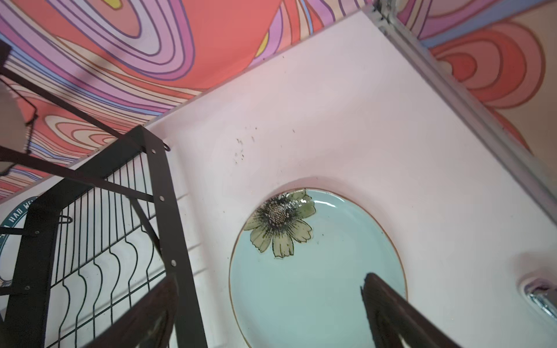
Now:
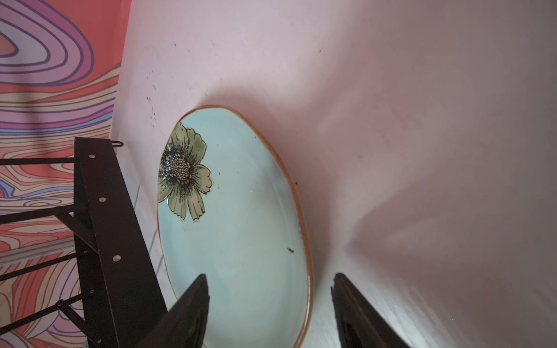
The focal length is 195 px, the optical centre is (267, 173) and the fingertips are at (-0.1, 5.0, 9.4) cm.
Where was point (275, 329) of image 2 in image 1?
out of view
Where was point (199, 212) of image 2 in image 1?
[285, 253]
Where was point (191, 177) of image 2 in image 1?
[285, 224]
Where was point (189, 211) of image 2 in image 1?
[272, 248]
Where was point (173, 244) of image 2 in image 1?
[243, 269]
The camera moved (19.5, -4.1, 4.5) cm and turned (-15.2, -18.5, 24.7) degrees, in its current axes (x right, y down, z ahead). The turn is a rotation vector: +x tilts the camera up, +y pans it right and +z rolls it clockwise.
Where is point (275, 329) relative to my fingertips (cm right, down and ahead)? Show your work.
In image 1: out of view, so can't triangulate
Depth by eye ≈ 13.4 cm
Right of the camera ≈ 0.6 cm
Down from the camera ≈ 10.1 cm
Offset = (right, down, depth) - fingertips = (0.6, 10.1, 13.4) - (-0.1, 5.0, 9.4) = (0.7, 5.1, 4.0) cm
Between the fingers? no
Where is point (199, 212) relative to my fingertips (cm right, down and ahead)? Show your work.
In image 1: (285, 253)
Lens distortion: small
With the camera's turn undone = (285, 253) rotated by (15.2, 18.5, -24.7) degrees = (371, 175)
Shift in x = 371 - 199 = 172 px
Pixels from centre = 371 - 267 = 104 px
Depth = (focal length × move right - pixels from centre × move ahead) / shift = (195 × 19.5 - 104 × 4.5) / 172 = (3802.5 - 468) / 172 = 3334.5 / 172 = 19.4 cm
Right of the camera ≈ -6.7 cm
Down from the camera ≈ 3.6 cm
Offset = (right, down, depth) - fingertips = (-6.7, 3.6, 19.4) - (-0.1, 5.0, 9.4) = (-6.6, -1.4, 10.0) cm
Between the fingers? no
